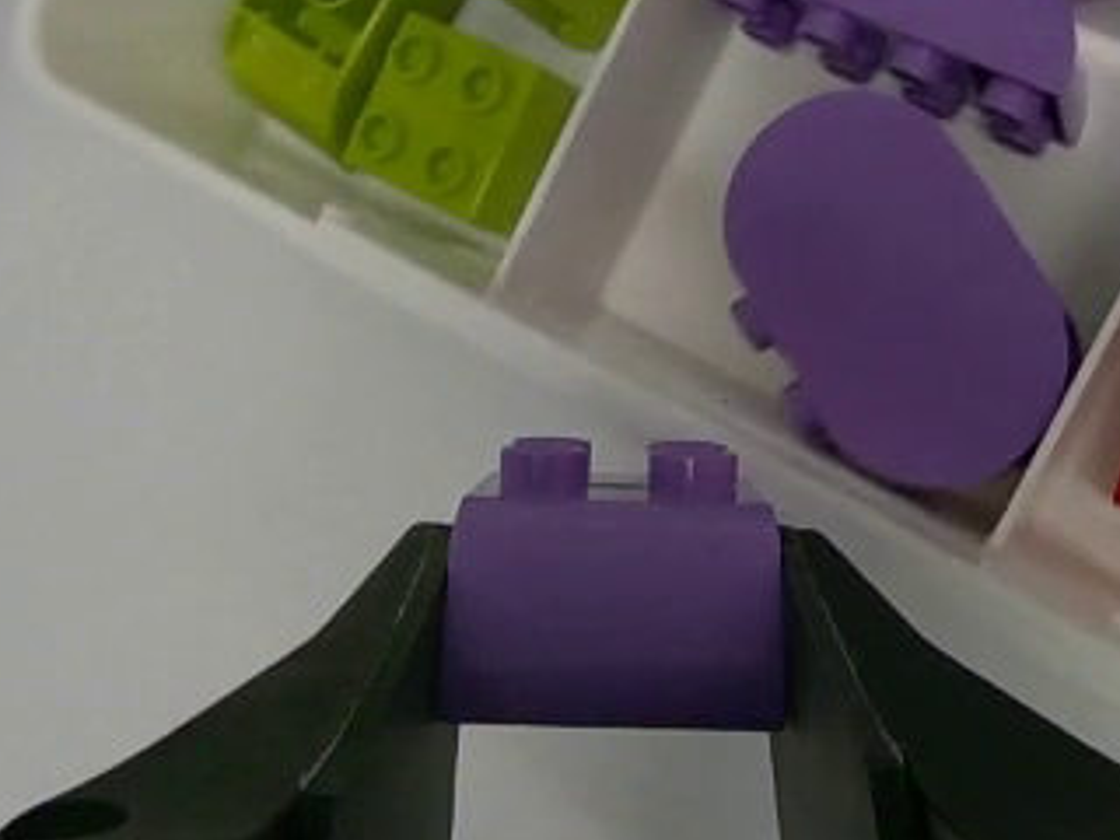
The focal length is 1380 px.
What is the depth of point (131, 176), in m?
0.302
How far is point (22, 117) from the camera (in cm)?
31.6
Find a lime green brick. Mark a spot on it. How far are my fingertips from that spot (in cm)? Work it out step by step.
Where the fingertips would meet: at (615, 560), depth ≈ 14.9 cm
Lime green brick: at (463, 117), depth ≈ 25.3 cm
Ahead = object depth − fingertip depth = 25.3 − 14.9 = 10.4 cm
Right of the fingertips ≈ -3.0 cm
Down from the fingertips ≈ -6.6 cm
Distance = √(ahead² + right² + down²) = √(10.4² + (-3.0)² + (-6.6)²) = 12.7 cm
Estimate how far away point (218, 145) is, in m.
0.265
